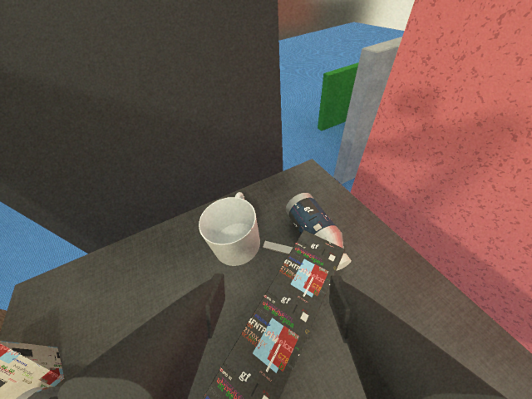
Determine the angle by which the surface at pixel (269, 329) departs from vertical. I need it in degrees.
90
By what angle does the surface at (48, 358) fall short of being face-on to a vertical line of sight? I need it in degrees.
90
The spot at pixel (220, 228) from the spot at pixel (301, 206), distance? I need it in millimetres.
175
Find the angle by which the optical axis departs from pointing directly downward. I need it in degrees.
41
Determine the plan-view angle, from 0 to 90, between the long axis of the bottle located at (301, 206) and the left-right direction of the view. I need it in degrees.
66
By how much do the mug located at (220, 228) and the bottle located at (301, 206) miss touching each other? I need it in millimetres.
69
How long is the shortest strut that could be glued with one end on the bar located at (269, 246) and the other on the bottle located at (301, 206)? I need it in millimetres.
18
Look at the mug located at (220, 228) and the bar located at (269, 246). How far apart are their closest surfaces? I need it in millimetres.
8
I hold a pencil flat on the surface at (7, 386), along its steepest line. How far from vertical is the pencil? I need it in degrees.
29
